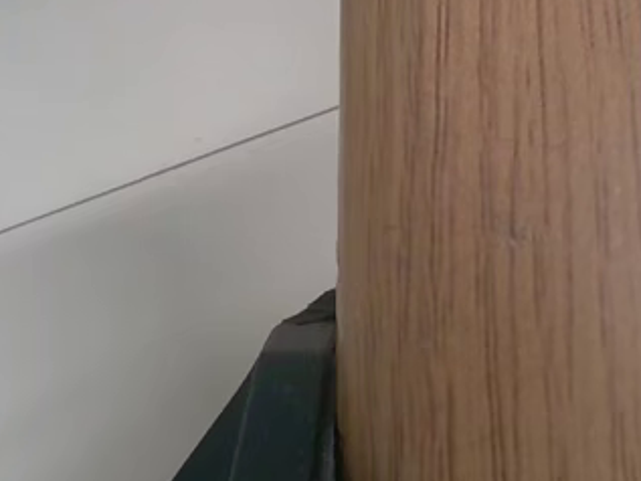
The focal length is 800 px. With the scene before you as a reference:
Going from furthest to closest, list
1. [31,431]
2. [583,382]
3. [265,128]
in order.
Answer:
1. [265,128]
2. [31,431]
3. [583,382]

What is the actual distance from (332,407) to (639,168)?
3.5 centimetres

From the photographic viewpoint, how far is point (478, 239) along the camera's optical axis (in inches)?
2.58

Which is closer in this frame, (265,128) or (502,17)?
(502,17)

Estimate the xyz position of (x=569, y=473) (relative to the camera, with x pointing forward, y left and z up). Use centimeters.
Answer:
(6.0, -1.9, -1.8)

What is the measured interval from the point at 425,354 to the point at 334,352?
0.017 m

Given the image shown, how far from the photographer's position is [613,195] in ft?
0.212

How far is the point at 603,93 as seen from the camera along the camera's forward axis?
0.067m

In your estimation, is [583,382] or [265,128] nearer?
[583,382]

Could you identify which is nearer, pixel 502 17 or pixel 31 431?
pixel 502 17

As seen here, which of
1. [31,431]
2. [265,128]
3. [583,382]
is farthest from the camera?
[265,128]

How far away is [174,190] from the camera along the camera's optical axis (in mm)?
304

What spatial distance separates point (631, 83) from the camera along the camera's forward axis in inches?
2.64

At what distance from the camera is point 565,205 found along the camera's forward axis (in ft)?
0.212

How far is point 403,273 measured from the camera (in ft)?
0.222

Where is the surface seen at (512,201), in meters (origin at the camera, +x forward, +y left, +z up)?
(0.066, -0.016, 0.003)

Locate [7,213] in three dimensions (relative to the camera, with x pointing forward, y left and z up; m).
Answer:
(0.270, 0.101, 0.009)

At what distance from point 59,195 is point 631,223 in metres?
0.249

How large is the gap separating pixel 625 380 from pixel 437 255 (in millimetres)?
18

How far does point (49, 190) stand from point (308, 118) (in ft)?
0.434

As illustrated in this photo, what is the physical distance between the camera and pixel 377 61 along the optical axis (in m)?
0.074

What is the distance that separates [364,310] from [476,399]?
13mm

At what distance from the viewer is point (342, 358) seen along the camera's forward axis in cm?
7.3
